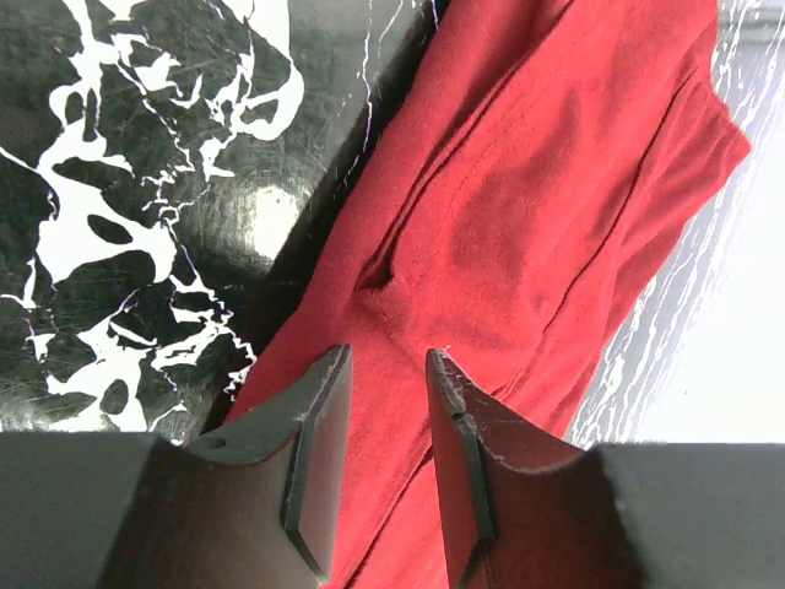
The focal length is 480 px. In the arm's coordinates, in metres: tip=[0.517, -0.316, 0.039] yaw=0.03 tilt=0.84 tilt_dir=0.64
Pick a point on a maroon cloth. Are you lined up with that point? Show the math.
Maroon cloth: at (557, 141)
Spot straight below the gripper: (360, 344)
Gap right in the image: about 0.083 m
Gap up in the image: about 0.061 m
Image right, in the arm's axes = (cos(yaw), sin(yaw)) = (cos(0.03), sin(0.03)) = (1.000, 0.030)
Image up, in the arm's axes = (-sin(yaw), cos(yaw)) = (-0.030, 1.000)
Move = gap right * image right + gap up * image up = 0.083 * (1.000, 0.030) + 0.061 * (-0.030, 1.000) = (0.081, 0.063) m
Target = tip + move = (0.517, -0.316) + (0.081, 0.063) = (0.598, -0.253) m
Length of the move = sqrt(0.081^2 + 0.063^2) = 0.103 m
Lined up (within 0.02 m)? 0.103 >= 0.02, so no
